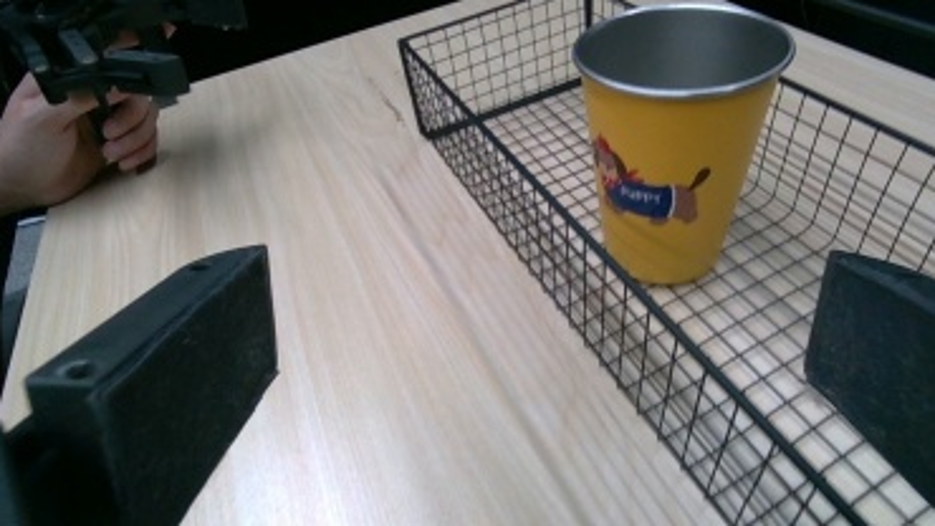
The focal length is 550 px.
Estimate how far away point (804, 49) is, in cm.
43.6
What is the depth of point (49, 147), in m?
0.361
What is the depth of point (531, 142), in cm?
38.6
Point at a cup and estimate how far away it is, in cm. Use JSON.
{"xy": [675, 132], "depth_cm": 20.5}
